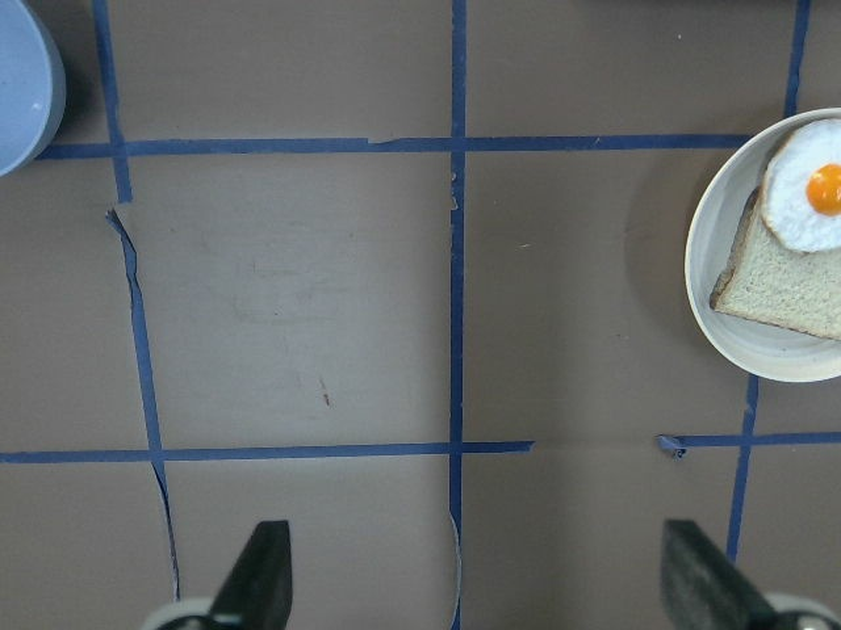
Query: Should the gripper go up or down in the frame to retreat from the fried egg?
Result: Down.
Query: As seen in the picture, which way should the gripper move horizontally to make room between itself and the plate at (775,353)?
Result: Left.
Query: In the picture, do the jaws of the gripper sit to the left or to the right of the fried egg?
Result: Left.
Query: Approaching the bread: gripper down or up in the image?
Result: Up.
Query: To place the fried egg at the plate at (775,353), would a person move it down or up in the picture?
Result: Down.
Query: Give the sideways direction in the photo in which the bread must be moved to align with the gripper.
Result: Left.
